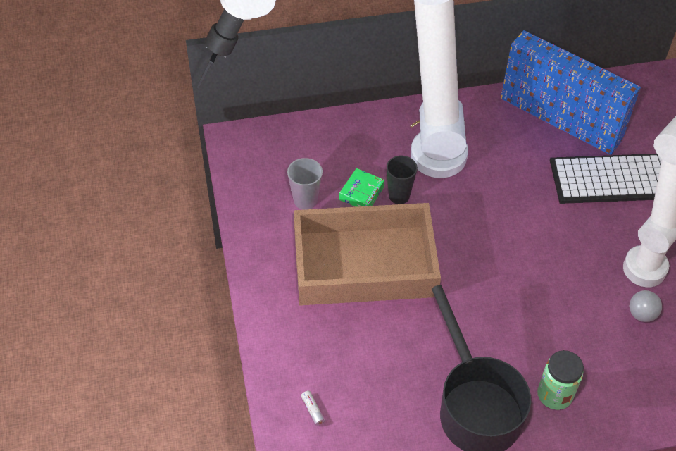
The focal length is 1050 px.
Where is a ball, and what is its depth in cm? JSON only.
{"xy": [646, 306], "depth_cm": 218.4}
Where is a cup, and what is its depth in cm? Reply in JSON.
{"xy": [401, 178], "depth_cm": 232.2}
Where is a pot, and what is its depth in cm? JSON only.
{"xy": [481, 395], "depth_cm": 212.2}
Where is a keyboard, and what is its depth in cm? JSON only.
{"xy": [605, 177], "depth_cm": 244.2}
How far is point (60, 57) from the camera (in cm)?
364.8
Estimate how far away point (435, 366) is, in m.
2.164
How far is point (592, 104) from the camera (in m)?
2.429
